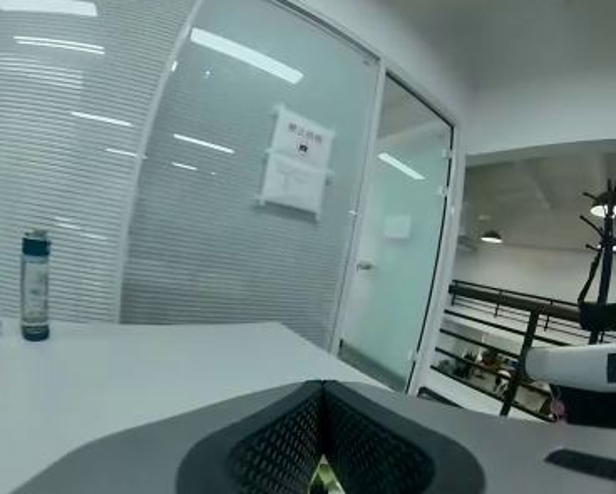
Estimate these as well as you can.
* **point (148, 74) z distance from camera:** 85.9 cm
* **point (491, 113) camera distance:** 176.9 cm
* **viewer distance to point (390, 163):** 221.3 cm
